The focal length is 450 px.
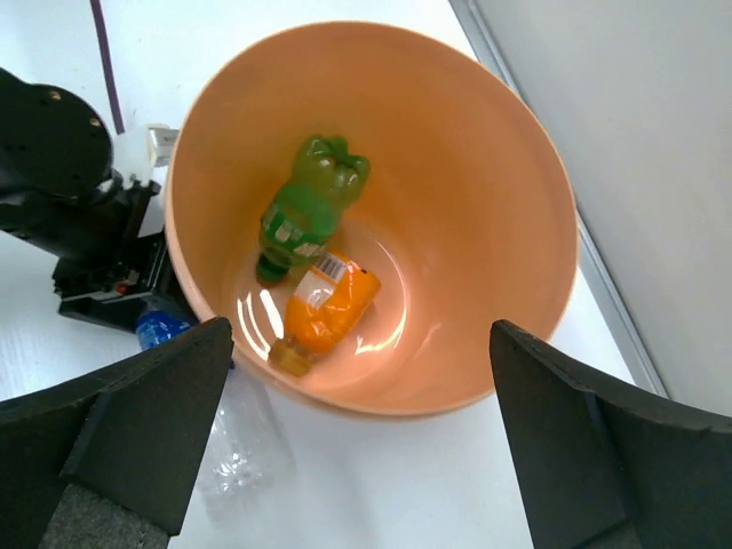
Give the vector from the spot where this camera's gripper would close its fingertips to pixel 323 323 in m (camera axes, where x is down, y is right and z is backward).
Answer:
(0.026, -0.040, -0.239)

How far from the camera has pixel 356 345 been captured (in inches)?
17.11

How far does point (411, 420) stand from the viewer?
0.226 metres

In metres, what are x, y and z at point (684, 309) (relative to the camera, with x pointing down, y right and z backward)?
(0.045, 0.361, -0.520)

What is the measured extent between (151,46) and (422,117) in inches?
14.15

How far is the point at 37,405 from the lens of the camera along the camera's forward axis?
0.077 meters

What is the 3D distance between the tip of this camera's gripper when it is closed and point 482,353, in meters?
0.166

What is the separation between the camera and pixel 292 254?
14.33 inches

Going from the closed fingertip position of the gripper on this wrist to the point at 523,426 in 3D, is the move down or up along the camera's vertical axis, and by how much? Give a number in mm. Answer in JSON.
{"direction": "down", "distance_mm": 21}

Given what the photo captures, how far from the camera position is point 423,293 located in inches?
17.11

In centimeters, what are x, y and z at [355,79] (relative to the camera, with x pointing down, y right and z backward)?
(-13.2, -1.5, -30.7)

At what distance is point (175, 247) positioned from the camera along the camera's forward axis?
21.4 cm

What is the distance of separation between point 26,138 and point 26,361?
0.253 m

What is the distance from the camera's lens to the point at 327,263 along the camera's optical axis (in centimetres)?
40.5

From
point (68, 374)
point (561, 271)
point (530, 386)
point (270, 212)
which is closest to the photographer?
point (530, 386)

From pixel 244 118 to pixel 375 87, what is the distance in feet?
0.315

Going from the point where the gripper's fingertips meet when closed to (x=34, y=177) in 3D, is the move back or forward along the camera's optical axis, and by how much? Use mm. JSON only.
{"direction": "forward", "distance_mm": 74}

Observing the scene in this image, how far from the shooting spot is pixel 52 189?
0.230 metres

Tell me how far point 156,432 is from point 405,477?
0.385 m

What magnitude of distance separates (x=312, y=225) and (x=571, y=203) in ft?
0.610

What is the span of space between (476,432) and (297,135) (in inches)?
13.60

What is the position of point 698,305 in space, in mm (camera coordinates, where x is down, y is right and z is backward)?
(39, 366, -504)

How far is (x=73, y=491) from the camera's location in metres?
0.074

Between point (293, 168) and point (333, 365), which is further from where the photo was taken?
point (333, 365)

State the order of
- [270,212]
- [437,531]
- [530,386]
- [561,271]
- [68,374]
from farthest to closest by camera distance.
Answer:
1. [437,531]
2. [68,374]
3. [270,212]
4. [561,271]
5. [530,386]

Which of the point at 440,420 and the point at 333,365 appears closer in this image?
the point at 333,365

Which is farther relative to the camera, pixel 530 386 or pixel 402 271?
pixel 402 271
